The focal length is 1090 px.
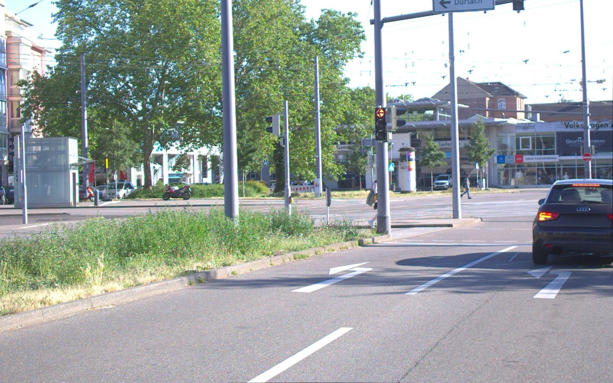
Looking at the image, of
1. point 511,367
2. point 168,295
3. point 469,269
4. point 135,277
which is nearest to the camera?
point 511,367

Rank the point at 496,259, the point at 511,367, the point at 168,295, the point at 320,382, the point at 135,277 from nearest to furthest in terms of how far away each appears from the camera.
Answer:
the point at 320,382 → the point at 511,367 → the point at 168,295 → the point at 135,277 → the point at 496,259

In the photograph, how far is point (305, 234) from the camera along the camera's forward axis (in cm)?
2412

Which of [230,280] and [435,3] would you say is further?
[435,3]

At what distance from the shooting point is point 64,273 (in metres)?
15.9

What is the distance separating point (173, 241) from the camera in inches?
712

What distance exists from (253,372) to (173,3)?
73.5m

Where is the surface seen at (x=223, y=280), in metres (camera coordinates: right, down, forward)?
(-1.12, 1.27, 15.16)

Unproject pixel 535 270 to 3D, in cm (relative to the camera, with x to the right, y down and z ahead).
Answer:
(360, 128, 1702)

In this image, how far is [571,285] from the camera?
14805mm

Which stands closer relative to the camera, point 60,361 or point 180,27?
point 60,361

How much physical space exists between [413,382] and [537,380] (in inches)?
36.5

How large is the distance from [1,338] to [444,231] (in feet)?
63.5

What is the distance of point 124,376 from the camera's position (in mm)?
8204

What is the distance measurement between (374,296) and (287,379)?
5.29 meters

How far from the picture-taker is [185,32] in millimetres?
79731

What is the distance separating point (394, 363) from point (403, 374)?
54 cm

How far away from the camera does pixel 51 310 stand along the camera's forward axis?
36.8 ft

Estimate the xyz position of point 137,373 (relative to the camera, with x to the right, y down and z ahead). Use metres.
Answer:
(-1.26, 1.40, 8.27)

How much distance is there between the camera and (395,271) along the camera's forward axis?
1687 centimetres

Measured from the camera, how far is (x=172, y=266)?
17.3 meters

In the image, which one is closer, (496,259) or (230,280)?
(230,280)

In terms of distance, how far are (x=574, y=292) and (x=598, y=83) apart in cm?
6162
